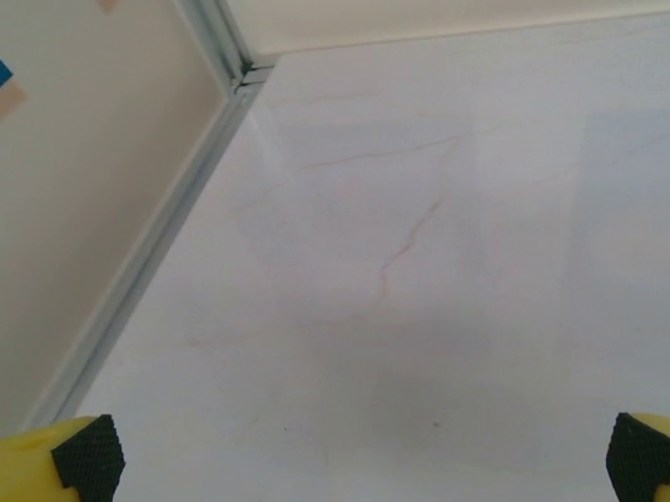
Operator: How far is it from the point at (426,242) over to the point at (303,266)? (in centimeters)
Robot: ~8.6 cm.
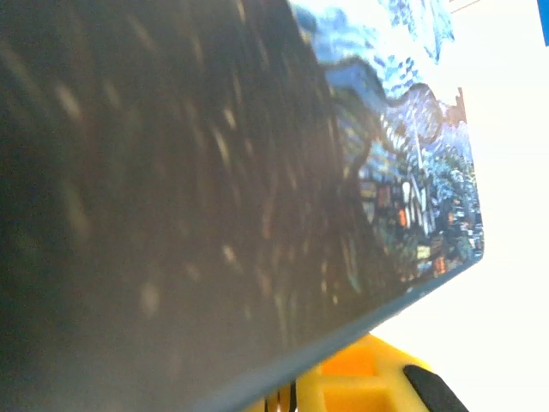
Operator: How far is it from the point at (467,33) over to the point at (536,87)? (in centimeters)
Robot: ~15.0 cm.
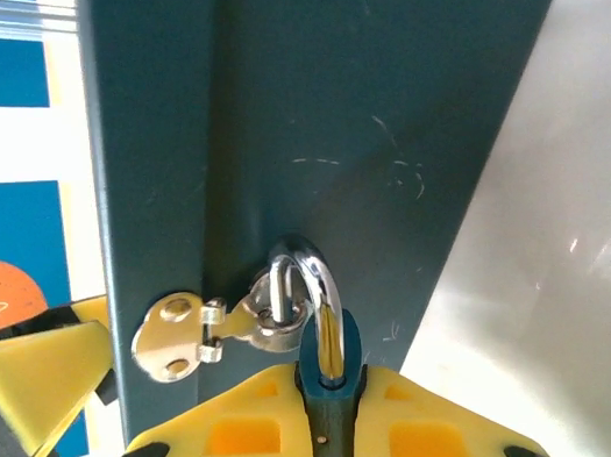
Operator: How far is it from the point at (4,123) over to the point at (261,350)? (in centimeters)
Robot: ~72.8 cm.
